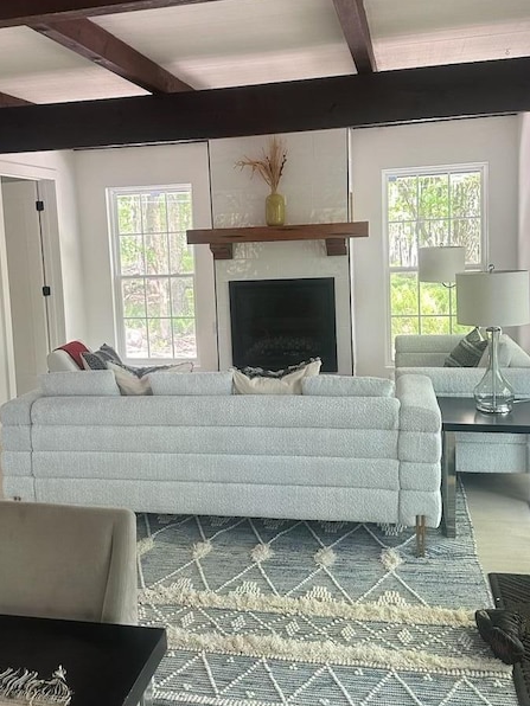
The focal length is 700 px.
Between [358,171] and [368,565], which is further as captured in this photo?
[358,171]

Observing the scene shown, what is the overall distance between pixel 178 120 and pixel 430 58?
5.46 feet

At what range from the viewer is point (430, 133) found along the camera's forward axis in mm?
6553

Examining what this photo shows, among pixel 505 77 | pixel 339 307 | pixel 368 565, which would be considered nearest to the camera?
pixel 368 565

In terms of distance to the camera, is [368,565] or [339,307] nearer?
[368,565]

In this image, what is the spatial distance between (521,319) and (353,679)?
6.57ft

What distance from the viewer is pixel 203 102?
4.32 metres

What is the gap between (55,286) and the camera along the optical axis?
6875 millimetres

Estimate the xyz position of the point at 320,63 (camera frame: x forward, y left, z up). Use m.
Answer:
(4.31, -0.35, 1.81)

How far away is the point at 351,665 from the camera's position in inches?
103

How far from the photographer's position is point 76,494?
148 inches

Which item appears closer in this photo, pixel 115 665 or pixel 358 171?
pixel 115 665

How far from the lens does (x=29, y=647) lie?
142cm

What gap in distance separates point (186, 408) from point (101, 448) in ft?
1.72

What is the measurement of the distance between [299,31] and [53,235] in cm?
399

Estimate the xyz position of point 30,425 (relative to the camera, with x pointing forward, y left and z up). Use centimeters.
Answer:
(373, 126, -39)

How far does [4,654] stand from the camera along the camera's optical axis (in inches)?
54.8

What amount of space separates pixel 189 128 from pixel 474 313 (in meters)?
2.10

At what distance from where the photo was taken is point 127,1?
2035 mm

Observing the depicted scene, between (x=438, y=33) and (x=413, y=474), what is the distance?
2.38 metres

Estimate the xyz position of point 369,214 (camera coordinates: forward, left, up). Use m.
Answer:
(6.79, -1.01, 1.34)

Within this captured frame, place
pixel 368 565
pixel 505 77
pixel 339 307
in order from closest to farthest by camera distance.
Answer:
pixel 368 565 < pixel 505 77 < pixel 339 307

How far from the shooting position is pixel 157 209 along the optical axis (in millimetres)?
7260
